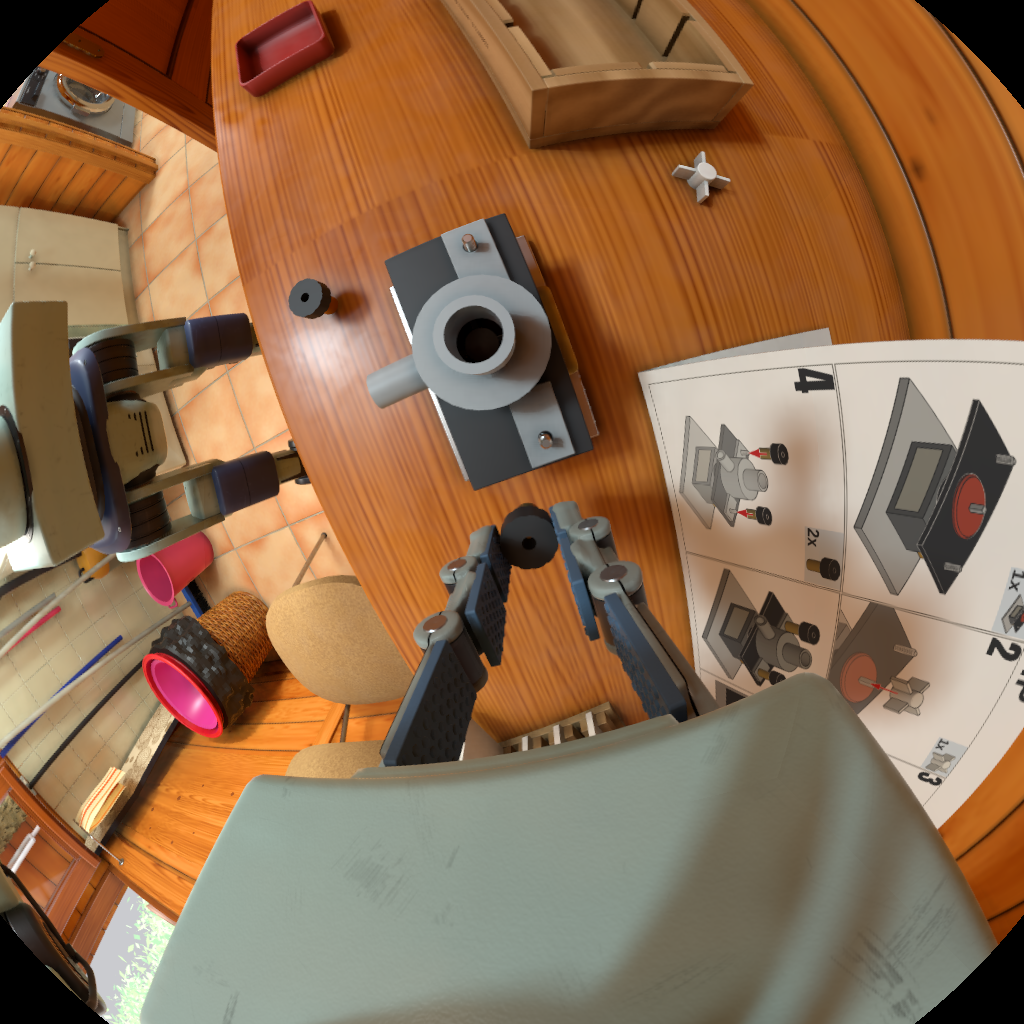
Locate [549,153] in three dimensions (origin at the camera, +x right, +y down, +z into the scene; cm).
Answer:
(2.8, -26.3, 20.2)

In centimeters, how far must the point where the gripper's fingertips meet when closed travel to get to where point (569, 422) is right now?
7.8

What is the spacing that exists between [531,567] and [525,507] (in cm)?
2.8

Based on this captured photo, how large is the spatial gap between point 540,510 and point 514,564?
1.11 inches

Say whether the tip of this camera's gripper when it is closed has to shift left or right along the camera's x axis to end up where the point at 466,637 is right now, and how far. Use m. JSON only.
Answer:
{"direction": "left", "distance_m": 0.022}

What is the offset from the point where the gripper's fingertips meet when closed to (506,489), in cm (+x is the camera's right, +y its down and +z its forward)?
(-1.2, -3.6, 11.9)

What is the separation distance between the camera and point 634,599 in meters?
0.103

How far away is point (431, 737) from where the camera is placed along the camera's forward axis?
0.272 feet

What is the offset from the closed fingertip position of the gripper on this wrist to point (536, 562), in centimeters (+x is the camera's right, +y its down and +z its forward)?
(0.3, 0.4, 1.2)

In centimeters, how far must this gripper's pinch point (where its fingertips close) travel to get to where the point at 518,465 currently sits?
6.1

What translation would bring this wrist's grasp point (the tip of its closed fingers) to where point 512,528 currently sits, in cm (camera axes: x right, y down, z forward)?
(-0.8, -1.2, 0.7)

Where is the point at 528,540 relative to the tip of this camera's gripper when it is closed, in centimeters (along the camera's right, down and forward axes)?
(0.0, -0.5, 2.1)

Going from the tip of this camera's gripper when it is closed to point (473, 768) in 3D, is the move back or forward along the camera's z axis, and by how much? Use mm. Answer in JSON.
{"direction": "back", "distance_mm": 120}

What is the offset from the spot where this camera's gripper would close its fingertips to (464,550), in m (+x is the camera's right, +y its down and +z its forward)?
(-0.045, 0.011, 0.136)

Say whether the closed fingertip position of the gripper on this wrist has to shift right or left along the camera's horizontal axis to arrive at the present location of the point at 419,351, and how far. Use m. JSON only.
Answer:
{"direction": "left", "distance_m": 0.049}

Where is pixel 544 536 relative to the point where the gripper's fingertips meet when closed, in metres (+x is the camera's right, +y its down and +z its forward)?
(0.007, -0.008, 0.008)

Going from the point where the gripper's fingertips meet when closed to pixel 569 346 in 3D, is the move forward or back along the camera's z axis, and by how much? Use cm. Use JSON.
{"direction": "forward", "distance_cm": 4.1}

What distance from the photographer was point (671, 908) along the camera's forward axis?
0.019 meters

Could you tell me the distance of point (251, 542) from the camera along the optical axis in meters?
1.307

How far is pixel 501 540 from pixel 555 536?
25 mm
